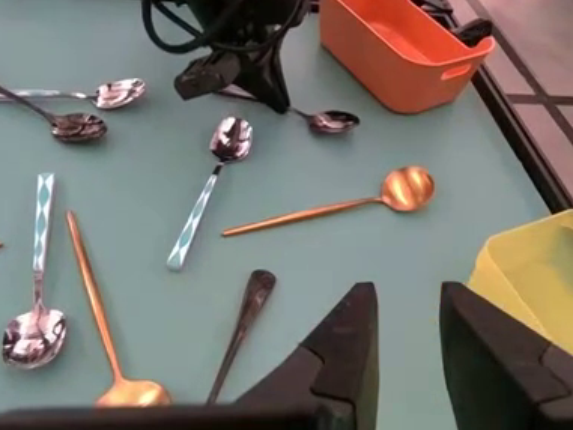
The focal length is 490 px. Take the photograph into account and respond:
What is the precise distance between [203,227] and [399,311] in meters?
0.18

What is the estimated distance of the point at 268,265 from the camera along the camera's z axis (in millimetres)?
411

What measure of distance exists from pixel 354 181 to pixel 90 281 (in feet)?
0.82

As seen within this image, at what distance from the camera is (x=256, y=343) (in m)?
0.36

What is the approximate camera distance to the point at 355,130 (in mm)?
537

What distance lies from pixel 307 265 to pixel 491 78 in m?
0.39

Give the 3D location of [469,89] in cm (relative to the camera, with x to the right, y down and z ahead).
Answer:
(24.2, -16.6, 62.0)

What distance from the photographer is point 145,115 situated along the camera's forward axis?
509 millimetres

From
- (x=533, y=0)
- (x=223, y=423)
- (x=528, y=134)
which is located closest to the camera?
(x=223, y=423)

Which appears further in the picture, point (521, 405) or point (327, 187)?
point (327, 187)

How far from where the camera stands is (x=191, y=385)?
341mm

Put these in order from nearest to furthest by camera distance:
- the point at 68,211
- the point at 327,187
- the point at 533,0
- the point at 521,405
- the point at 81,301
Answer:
the point at 521,405
the point at 81,301
the point at 68,211
the point at 327,187
the point at 533,0

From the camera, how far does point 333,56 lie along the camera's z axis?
2.041ft

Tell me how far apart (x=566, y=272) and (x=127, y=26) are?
0.55 m

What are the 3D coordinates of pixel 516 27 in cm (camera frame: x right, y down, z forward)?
(132.4, -108.3, 267.4)

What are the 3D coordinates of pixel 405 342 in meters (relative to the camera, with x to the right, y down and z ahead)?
(0.095, 0.101, 0.378)

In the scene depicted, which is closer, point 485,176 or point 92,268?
point 92,268

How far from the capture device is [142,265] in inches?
15.69

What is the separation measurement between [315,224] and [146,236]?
0.14 metres

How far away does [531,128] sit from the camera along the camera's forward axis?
205.2 cm

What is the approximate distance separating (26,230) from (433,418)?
0.34 meters

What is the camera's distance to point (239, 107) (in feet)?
1.76

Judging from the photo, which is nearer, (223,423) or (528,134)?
(223,423)
